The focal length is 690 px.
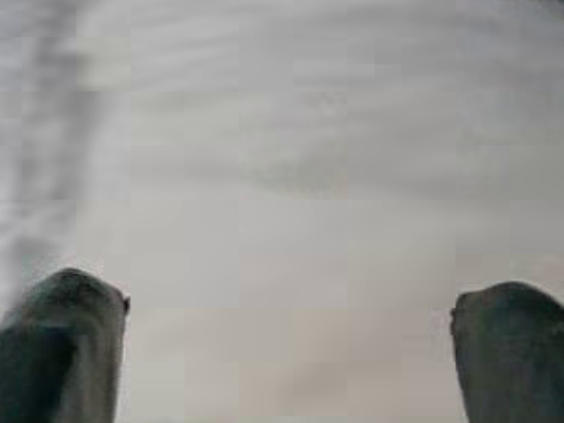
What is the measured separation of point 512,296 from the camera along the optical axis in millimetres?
92

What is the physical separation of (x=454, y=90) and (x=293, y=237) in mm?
113

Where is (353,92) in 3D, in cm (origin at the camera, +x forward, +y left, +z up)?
(28.1, -2.8, 4.7)

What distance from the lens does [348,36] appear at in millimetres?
318

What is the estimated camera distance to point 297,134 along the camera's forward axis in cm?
25.8

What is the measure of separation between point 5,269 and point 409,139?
246 millimetres

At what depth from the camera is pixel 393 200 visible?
0.225 metres

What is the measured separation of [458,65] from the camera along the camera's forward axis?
0.995 ft

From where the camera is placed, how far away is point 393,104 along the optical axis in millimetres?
278

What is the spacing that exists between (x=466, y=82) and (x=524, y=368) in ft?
0.748

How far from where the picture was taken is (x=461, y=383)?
101mm

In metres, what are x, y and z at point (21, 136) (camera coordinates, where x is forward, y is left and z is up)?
(0.490, 0.187, 0.054)

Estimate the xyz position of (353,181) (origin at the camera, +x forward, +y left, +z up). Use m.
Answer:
(0.233, -0.023, 0.010)

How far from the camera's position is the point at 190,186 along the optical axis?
0.805ft

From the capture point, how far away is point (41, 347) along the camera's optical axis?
2.72 inches

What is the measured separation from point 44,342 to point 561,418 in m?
0.053
